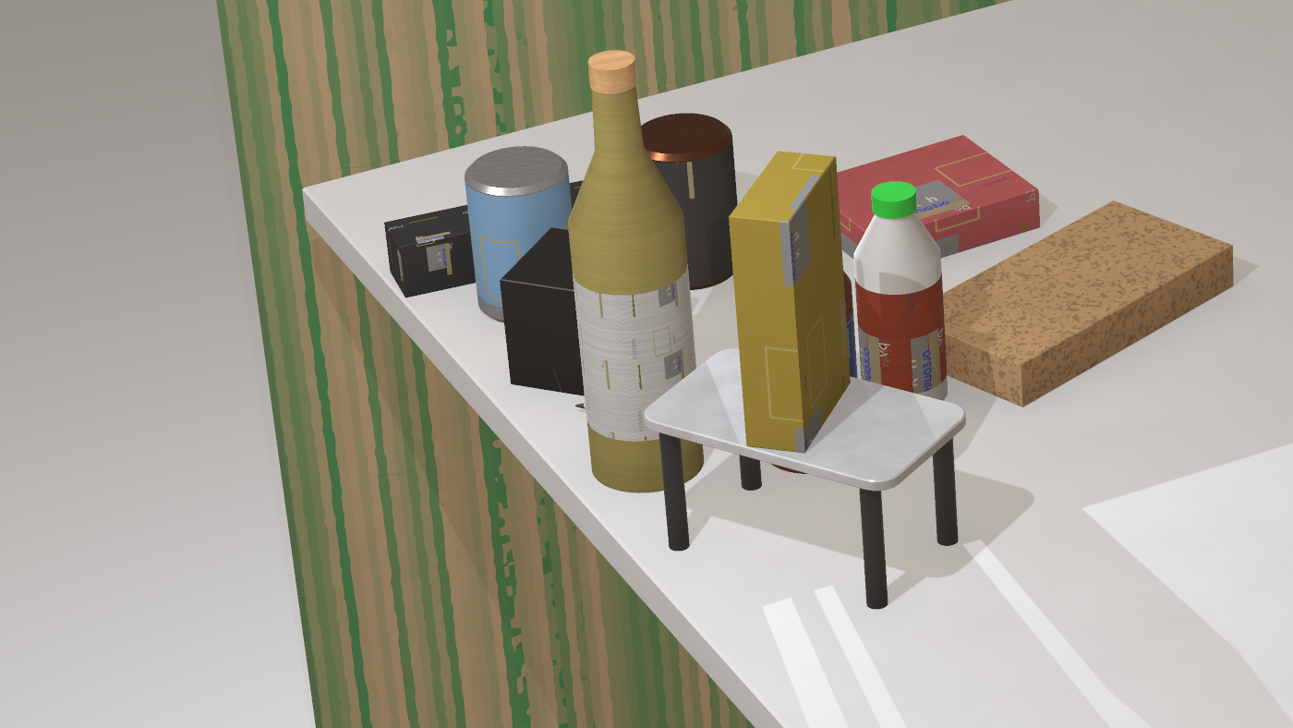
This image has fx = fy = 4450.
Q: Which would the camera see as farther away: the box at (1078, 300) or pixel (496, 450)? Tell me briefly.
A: Pixel (496, 450).
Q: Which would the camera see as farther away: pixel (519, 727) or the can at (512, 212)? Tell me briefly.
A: Pixel (519, 727).
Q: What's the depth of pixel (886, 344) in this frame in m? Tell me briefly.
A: 3.01 metres, roughly.
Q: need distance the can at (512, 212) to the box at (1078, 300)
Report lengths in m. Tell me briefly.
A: Approximately 0.40 metres.
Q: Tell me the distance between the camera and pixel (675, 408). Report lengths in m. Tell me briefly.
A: About 2.86 metres from the camera.
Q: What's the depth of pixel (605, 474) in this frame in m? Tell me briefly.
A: The camera is 2.97 metres from pixel (605, 474).
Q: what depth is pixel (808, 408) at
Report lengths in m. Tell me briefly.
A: 2.80 metres, roughly.
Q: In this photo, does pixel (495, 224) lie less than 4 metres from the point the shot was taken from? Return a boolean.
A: True
